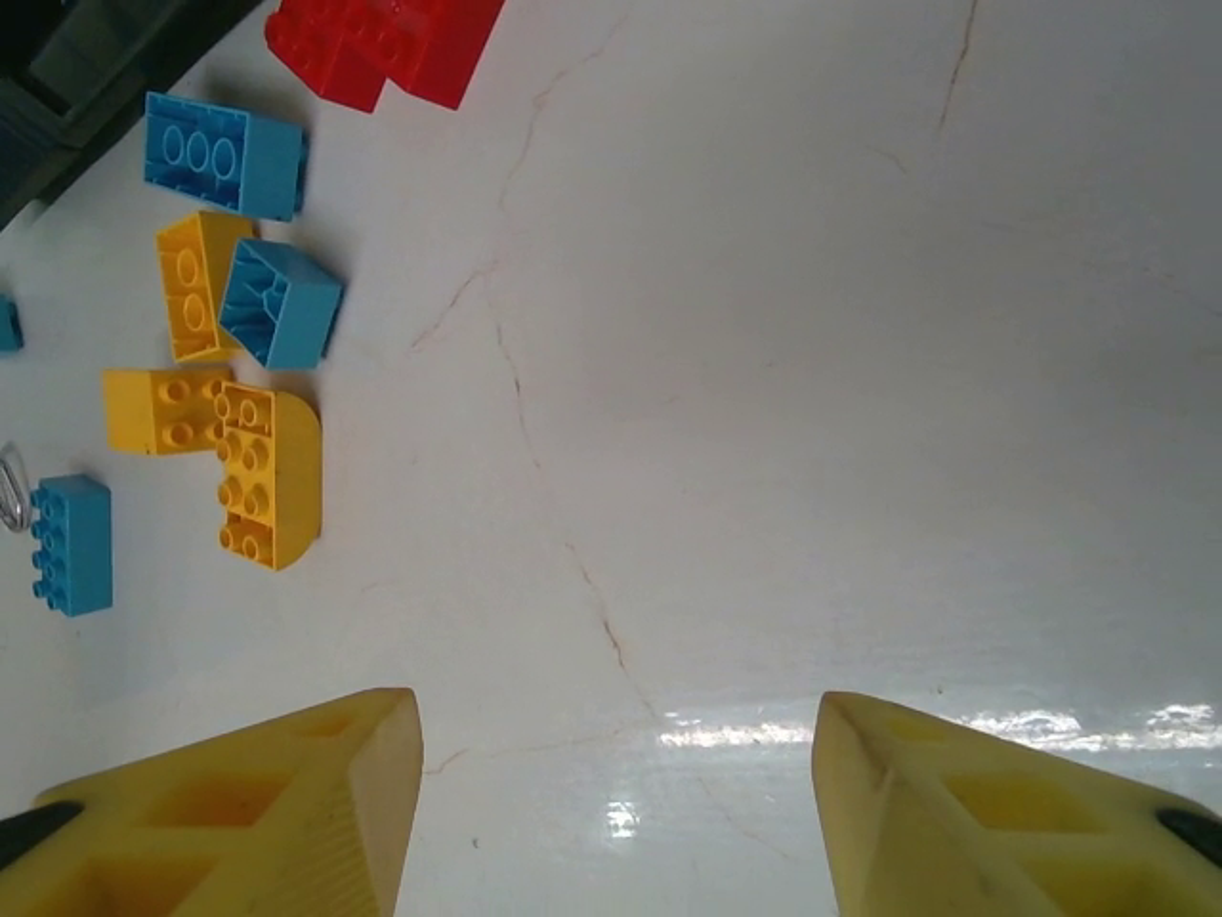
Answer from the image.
Moving the small blue brick at column 73, row 568 away from the photo's centre by pushing: which side is the pusher on, left or right? Return JSON. Answer: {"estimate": "right"}
If you crop this photo a little at a time from the bottom edge, which of the small blue brick at column 73, row 568 or the yellow brick at column 159, row 409 gets cut off first? Return JSON. Answer: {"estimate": "the small blue brick"}
